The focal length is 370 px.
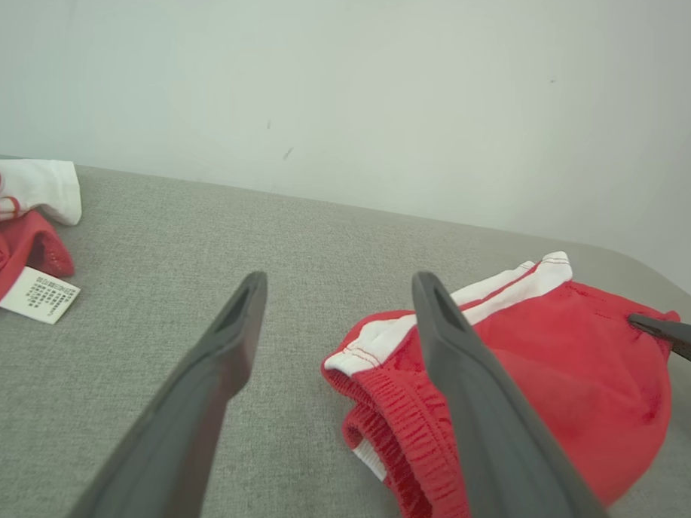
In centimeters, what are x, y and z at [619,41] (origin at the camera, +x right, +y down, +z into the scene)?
(39.9, -31.8, 52.3)

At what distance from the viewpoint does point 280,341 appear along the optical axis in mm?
216

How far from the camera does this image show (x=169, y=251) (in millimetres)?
254

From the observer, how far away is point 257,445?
16.5 centimetres

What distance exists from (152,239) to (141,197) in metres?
0.069

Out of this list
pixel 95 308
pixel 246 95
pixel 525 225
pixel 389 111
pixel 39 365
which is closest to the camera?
pixel 39 365

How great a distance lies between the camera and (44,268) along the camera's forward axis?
0.201 meters

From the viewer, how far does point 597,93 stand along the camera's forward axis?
558mm

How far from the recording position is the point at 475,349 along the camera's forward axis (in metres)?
0.073

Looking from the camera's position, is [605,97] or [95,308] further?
[605,97]

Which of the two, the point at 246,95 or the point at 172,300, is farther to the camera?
the point at 246,95

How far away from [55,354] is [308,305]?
14.2 centimetres

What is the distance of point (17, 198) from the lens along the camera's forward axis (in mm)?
218

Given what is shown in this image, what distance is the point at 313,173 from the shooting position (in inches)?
20.93

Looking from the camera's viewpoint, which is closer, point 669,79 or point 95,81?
point 95,81

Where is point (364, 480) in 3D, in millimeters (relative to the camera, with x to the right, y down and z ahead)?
(9, 106, 167)

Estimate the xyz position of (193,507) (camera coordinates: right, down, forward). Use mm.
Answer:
(-26, 43, 58)

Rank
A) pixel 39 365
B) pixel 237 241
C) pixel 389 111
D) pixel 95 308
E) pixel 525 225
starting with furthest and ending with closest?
pixel 525 225 → pixel 389 111 → pixel 237 241 → pixel 95 308 → pixel 39 365

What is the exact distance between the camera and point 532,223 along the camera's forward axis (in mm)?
669

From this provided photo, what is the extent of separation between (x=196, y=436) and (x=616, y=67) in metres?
0.722

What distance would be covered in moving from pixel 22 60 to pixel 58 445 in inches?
17.82

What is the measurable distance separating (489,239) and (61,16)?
0.539 m

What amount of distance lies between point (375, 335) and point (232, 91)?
0.387 metres
